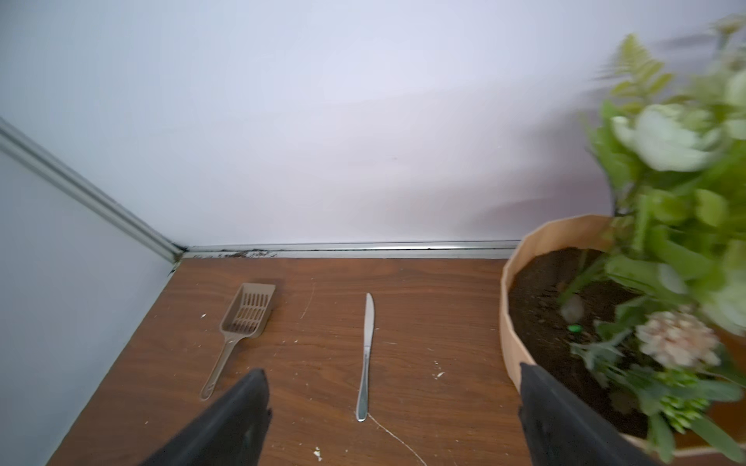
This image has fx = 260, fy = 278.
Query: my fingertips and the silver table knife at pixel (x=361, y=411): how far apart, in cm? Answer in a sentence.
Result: Right now, the silver table knife at pixel (x=361, y=411) is 36.0 cm from the gripper tips.
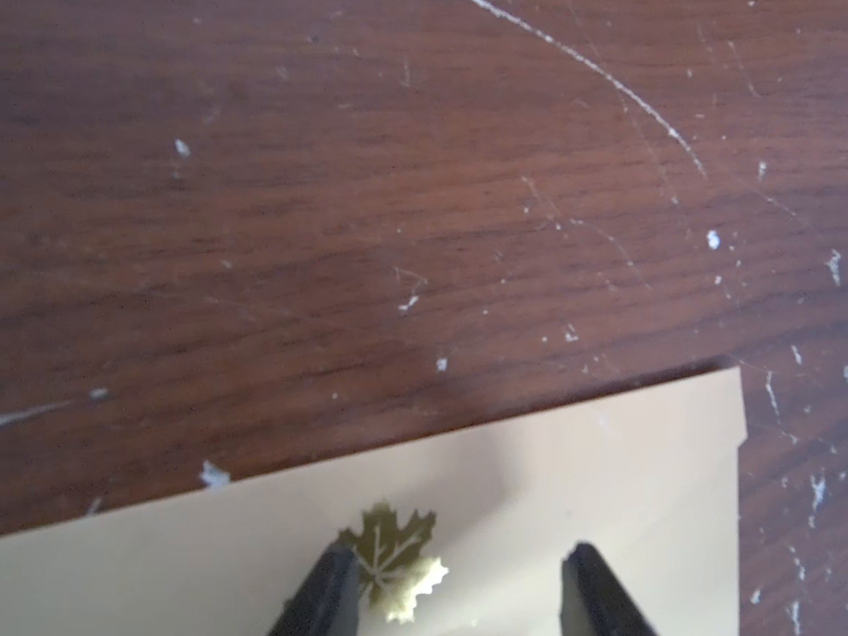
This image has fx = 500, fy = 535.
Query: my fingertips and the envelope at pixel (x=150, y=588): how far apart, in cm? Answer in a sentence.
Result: Right now, the envelope at pixel (x=150, y=588) is 5.3 cm from the gripper tips.
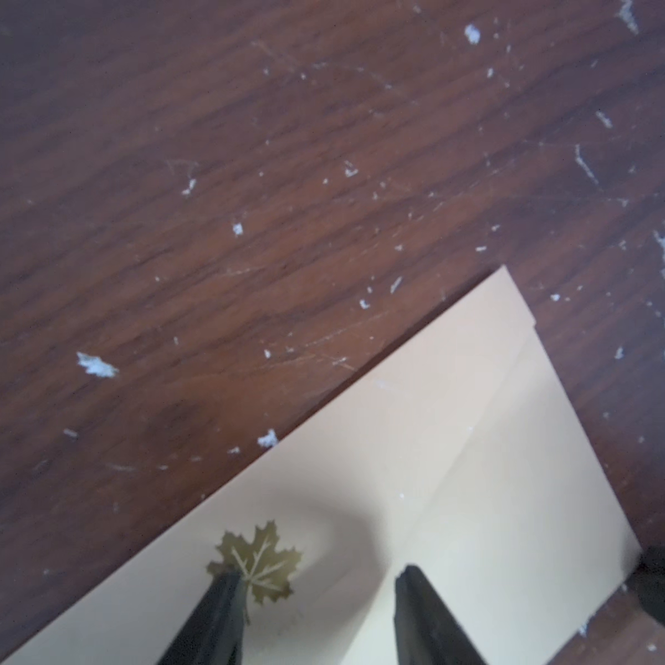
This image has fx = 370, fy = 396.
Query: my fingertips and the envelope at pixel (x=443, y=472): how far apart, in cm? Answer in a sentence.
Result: Right now, the envelope at pixel (x=443, y=472) is 4.2 cm from the gripper tips.
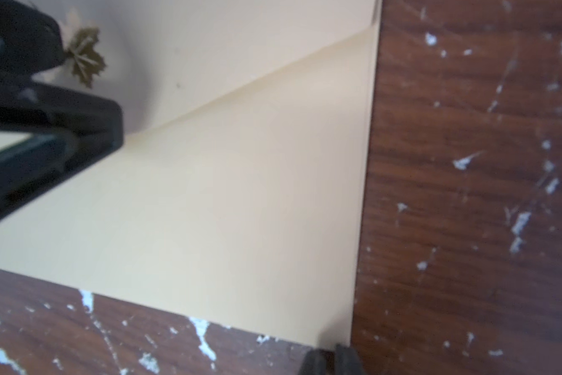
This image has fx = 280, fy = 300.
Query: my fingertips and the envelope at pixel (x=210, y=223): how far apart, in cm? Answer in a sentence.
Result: Right now, the envelope at pixel (x=210, y=223) is 5.7 cm from the gripper tips.
